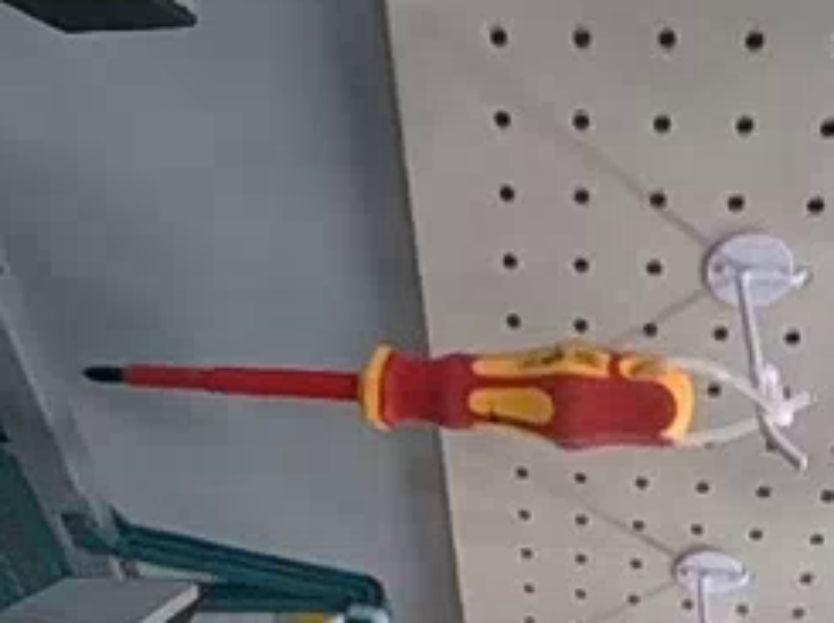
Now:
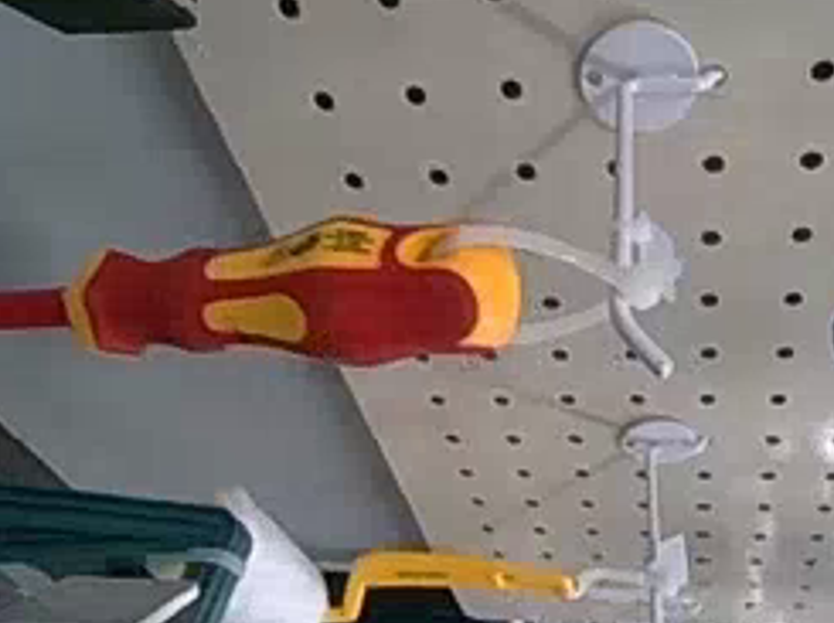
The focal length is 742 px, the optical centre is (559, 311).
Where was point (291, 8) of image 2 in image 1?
[508, 194]
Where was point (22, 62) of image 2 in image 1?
[259, 205]
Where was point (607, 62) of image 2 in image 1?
[729, 257]
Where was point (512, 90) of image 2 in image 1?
[654, 269]
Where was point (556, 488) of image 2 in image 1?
[606, 613]
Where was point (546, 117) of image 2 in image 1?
[675, 291]
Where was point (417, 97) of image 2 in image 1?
[581, 266]
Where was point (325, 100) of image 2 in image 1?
[510, 260]
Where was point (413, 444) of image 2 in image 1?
[488, 556]
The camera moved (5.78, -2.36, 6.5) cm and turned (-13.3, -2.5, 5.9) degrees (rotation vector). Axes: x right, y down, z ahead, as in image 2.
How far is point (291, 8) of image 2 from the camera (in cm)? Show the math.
In image 1: (508, 194)
Lens distortion: small
Without the rotation = (508, 194) rotated by (13.3, 2.5, -5.9) degrees = (516, 13)
Disparity in x = 516 − 291 = 225 px
Pixels from centre = 516 − 559 = -43 px
Depth = (focal length × move right − pixels from centre × move ahead) / disparity = (742 × 5.78 − (-43) × 6.5) / 225 = (4288.76 − (-279.5)) / 225 = 4568.26 / 225 = 20.3 cm
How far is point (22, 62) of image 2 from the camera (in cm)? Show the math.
In image 1: (259, 205)
Lens distortion: small
Without the rotation = (259, 205) rotated by (13.3, 2.5, -5.9) degrees = (261, 56)
Disparity in x = 261 − 22 = 239 px
Pixels from centre = 261 − 559 = -298 px
Depth = (focal length × move right − pixels from centre × move ahead) / disparity = (742 × 5.78 − (-298) × 6.5) / 239 = (4288.76 − (-1937)) / 239 = 6225.76 / 239 = 26.0 cm
